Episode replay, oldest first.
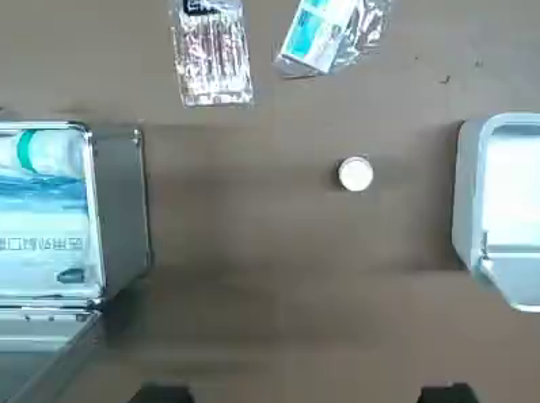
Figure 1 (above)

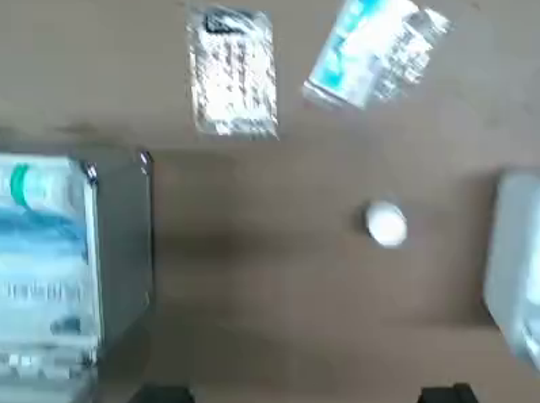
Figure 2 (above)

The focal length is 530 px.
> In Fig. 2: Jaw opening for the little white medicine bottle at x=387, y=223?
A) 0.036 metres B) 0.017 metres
A)
